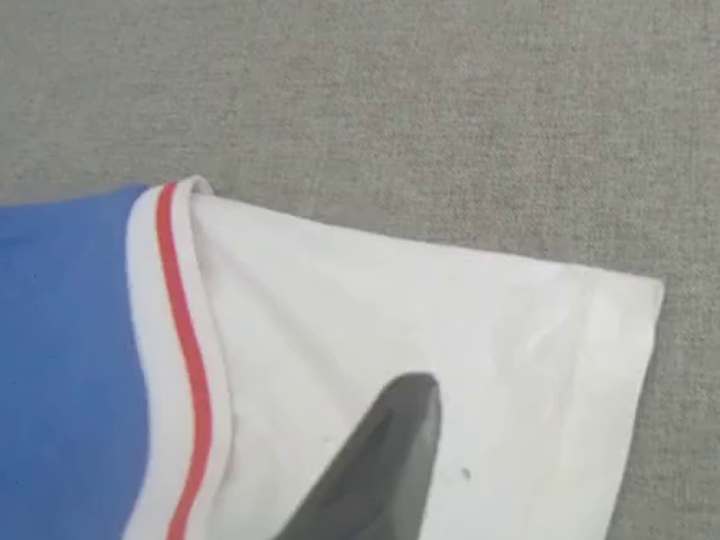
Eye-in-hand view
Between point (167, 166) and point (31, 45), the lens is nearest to point (167, 166).
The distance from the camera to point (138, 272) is 213 millimeters.
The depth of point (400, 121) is 205 millimeters.
